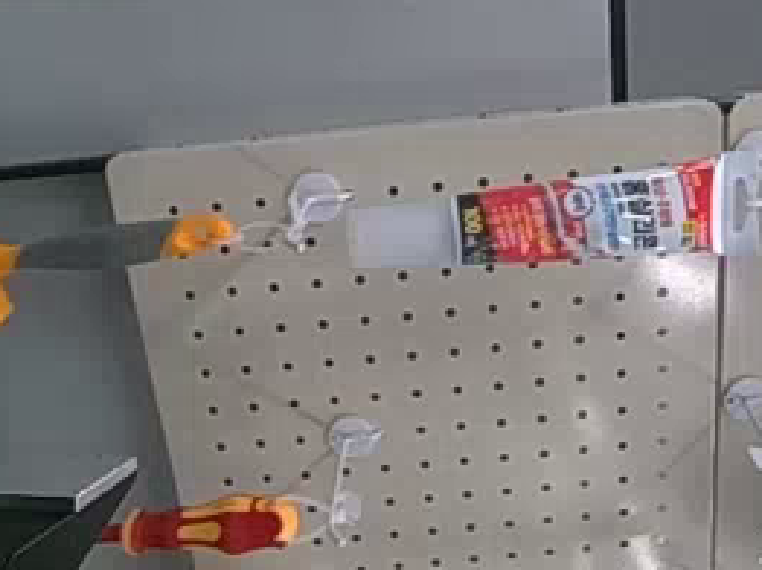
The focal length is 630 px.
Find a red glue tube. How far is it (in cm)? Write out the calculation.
Location: (673, 207)
Opposite edges: (349, 218), (747, 203)
Span in the image = √((747 − 349)² + (218 − 203)²) = 398 px
Physical span ≈ 20.1 cm
Distance from the camera = focal length × physical span ÷ span in the image = 630 × 20.1 ÷ 398 = 31.8 cm
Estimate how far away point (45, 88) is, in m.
0.419
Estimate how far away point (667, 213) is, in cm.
31.0
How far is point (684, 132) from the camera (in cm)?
40.1
